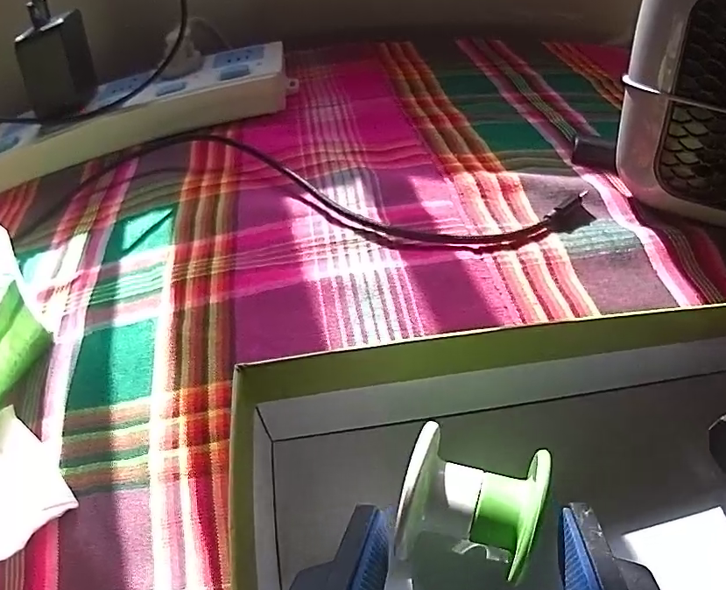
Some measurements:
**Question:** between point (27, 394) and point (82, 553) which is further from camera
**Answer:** Point (27, 394)

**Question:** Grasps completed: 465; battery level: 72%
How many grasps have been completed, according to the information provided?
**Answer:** 465 grasps

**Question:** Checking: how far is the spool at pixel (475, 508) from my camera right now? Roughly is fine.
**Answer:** Approx. 0.10m

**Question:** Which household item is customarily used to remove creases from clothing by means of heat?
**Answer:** A clothes iron

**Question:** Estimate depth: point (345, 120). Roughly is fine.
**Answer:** Approx. 0.30m

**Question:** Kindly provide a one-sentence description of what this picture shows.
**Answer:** A gripper is positioned around a white and green spool-shaped object above an open box, with a black cable and a white power strip lying on a brightly coloured plaid cloth.

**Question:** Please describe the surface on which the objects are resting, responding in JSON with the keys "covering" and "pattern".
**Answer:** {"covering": "cloth", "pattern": "multicoloured plaid"}

